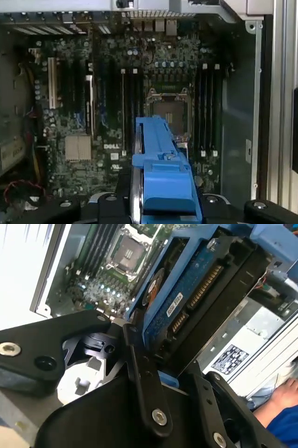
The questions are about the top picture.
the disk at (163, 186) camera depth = 4.3 in
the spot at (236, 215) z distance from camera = 4.8 in
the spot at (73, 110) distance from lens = 18.2 in
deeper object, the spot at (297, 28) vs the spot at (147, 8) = the spot at (297, 28)
